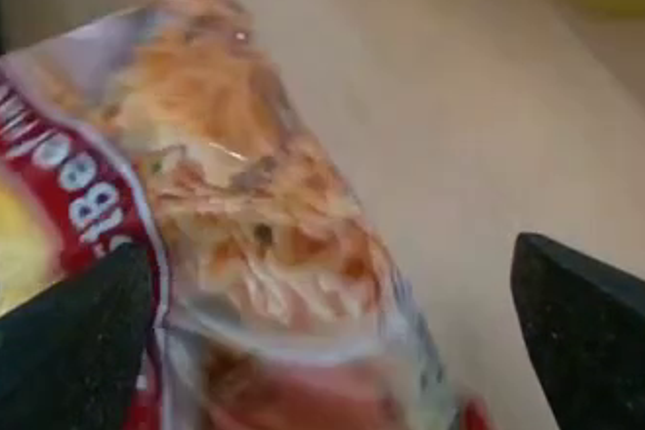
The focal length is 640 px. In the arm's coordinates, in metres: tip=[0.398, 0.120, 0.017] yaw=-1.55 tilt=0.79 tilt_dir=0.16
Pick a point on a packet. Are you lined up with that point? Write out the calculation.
Packet: pixel (100, 143)
Spot straight below the gripper: (331, 272)
Offset right in the picture ≈ -0.041 m
Offset up in the picture ≈ 0.025 m
Picture right, in the arm's axes = (cos(yaw), sin(yaw)) = (cos(-1.55), sin(-1.55)) = (0.021, -1.000)
Picture up, in the arm's axes = (-sin(yaw), cos(yaw)) = (1.000, 0.021)
Move = offset right × picture right + offset up × picture up = -0.041 × (0.021, -1.000) + 0.025 × (1.000, 0.021) = (0.024, 0.042) m
Goal = tip + move = (0.398, 0.120) + (0.024, 0.042) = (0.422, 0.162) m
Distance to move = √(0.024² + 0.042²) = 0.048 m
Lined up (within 0.02 m)? 0.048 ≥ 0.02, so no
